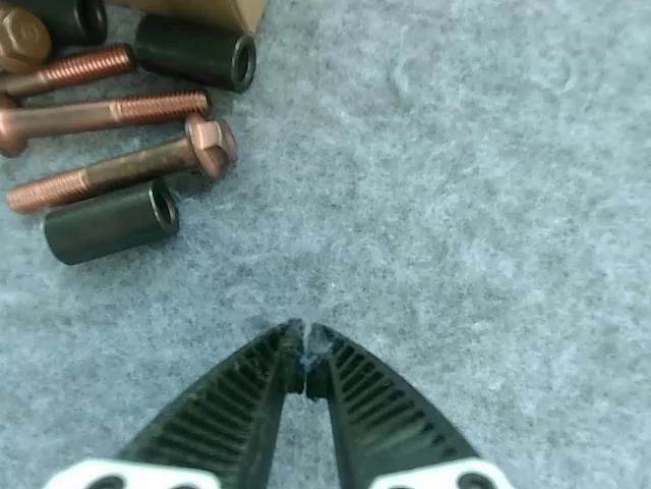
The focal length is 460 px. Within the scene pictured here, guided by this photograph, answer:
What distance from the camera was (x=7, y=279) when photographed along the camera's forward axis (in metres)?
0.145

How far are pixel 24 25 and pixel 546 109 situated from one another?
161 millimetres

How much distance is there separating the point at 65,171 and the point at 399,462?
0.129 m

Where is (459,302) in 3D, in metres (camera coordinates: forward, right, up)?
(0.134, 0.035, -0.017)

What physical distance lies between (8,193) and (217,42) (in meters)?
0.084

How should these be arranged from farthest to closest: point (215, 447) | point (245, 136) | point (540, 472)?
point (245, 136) → point (540, 472) → point (215, 447)

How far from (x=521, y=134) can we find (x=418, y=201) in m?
0.038

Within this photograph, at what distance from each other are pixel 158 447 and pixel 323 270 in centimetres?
7.0

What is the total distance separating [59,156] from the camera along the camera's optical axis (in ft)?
0.494

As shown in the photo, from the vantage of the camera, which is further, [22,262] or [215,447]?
[22,262]

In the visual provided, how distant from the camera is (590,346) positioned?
130 mm

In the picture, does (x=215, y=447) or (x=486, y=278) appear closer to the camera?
(x=215, y=447)

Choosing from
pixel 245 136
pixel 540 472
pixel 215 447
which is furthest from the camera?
pixel 245 136

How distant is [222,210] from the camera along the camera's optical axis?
5.67 inches

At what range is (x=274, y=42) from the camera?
152 mm

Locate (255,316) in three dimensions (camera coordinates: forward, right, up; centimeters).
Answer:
(13.8, -2.5, -2.1)

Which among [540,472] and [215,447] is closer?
[215,447]

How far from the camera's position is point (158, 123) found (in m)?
0.150

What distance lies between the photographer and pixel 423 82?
146 mm

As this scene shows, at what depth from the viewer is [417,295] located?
136mm

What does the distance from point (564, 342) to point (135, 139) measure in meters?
0.145

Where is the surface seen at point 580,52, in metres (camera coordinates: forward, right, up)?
(0.144, 0.076, 0.060)

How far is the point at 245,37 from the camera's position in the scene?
143mm
